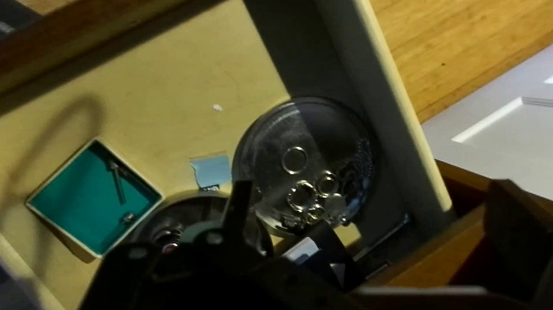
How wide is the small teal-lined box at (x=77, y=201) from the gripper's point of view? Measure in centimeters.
About 7.2 cm across.
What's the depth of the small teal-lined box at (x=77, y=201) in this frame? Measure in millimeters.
Depth: 334 mm.
